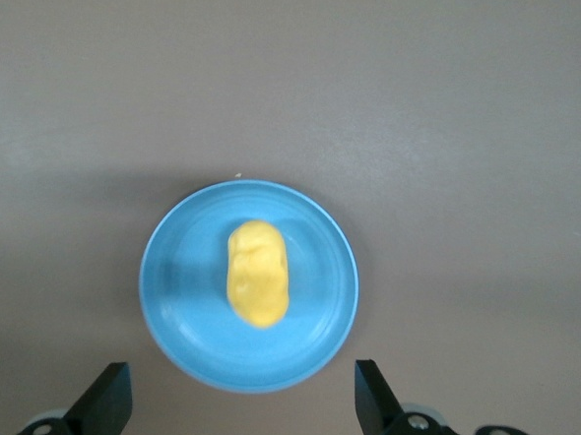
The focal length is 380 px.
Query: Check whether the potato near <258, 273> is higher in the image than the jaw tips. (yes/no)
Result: yes
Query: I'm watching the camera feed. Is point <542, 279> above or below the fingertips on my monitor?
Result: above
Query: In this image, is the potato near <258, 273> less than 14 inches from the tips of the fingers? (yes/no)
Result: yes
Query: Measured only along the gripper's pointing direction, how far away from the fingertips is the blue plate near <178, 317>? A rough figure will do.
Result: 8 inches
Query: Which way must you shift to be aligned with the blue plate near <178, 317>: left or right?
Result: left
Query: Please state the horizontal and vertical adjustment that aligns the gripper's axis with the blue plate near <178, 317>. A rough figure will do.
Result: left by 3 inches and down by 2 inches
